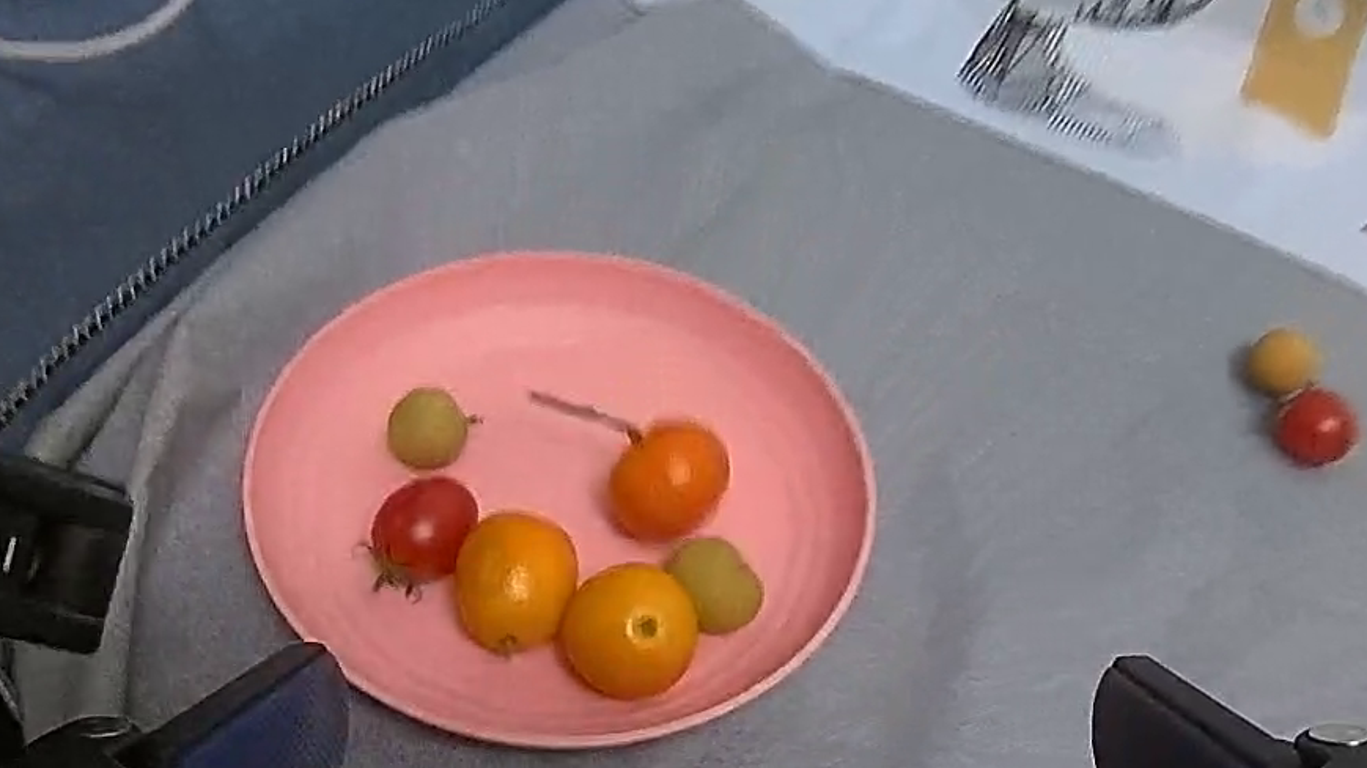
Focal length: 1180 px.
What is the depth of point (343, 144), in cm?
48.4
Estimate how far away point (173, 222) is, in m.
0.392
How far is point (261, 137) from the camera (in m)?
0.427
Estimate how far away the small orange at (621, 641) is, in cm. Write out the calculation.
True span ≈ 3.8 cm
Edge pixels: (583, 680), (680, 583)
Apparent span = √((680 − 583)² + (680 − 583)²) = 137 px
Depth = focal length × true span ÷ apparent span = 1180 × 3.8 ÷ 137 = 32.7 cm
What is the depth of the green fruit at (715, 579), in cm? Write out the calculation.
True span ≈ 2.9 cm
Edge pixels: (693, 540), (742, 626)
Apparent span = √((742 − 693)² + (626 − 540)²) = 99 px
Depth = focal length × true span ÷ apparent span = 1180 × 2.9 ÷ 99 = 34.6 cm
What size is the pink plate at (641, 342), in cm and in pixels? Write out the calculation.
True span ≈ 19.7 cm
Edge pixels: (244, 501), (873, 501)
Apparent span = 873 − 244 = 629 px
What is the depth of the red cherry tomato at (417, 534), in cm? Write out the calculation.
True span ≈ 3.6 cm
Edge pixels: (393, 584), (445, 477)
Apparent span = √((445 − 393)² + (584 − 477)²) = 119 px
Depth = focal length × true span ÷ apparent span = 1180 × 3.6 ÷ 119 = 35.7 cm
